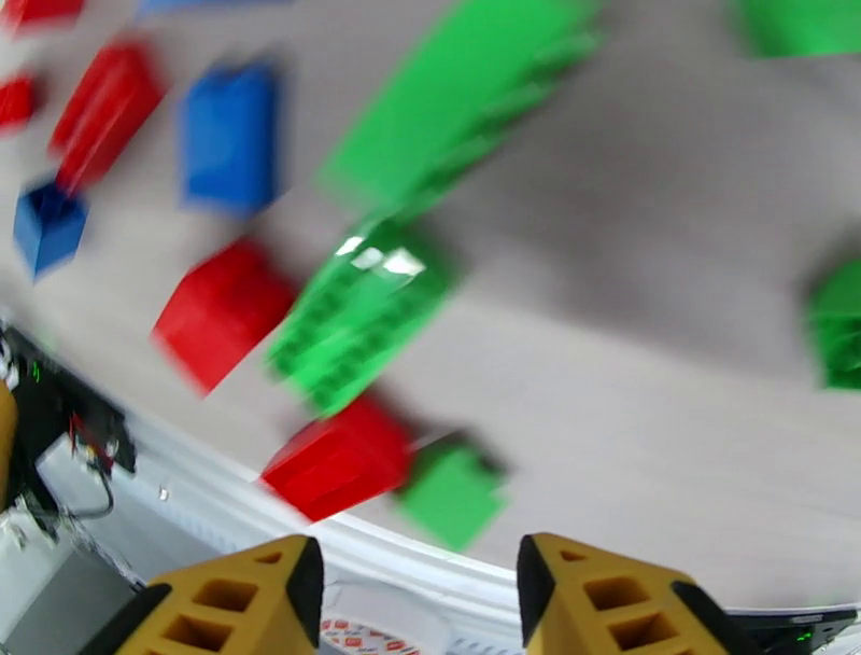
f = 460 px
**Question:** In this photo, is the bright green studded brick at x=361, y=312 on the right or the left side of the gripper?
**Answer:** left

**Question:** Can you tell me which way the gripper should slide sideways to line up with the red brick at x=339, y=457?
**Answer:** left

**Question:** In the camera frame, which vertical direction should the end effector take to avoid the bright green studded brick at x=361, y=312: down or up?
**Answer:** down

